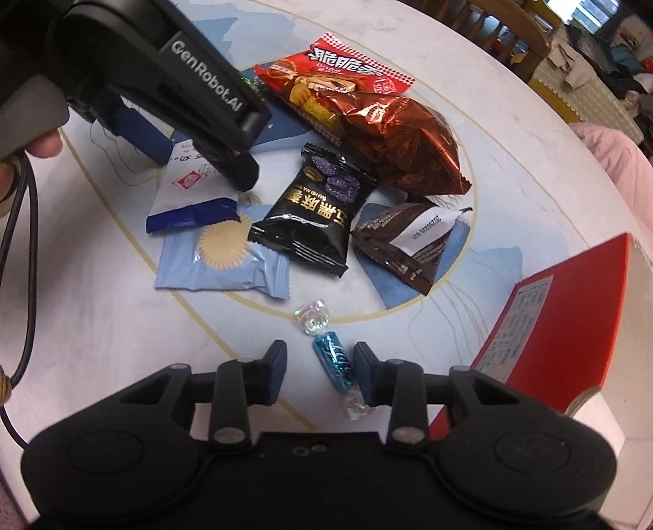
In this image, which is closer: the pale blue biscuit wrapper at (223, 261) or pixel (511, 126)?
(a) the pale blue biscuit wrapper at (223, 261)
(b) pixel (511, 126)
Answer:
(a) the pale blue biscuit wrapper at (223, 261)
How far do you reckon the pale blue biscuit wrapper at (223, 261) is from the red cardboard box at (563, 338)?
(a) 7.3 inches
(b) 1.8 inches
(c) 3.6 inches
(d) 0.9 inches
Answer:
(a) 7.3 inches
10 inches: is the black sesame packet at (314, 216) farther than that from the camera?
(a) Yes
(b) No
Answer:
(b) No
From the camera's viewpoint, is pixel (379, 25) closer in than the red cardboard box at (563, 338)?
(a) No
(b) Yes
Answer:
(a) No
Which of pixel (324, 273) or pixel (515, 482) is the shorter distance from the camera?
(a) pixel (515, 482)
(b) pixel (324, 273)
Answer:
(a) pixel (515, 482)
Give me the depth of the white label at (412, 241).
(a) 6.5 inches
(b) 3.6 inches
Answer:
(a) 6.5 inches
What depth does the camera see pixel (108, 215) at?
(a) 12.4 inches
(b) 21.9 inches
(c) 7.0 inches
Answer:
(c) 7.0 inches
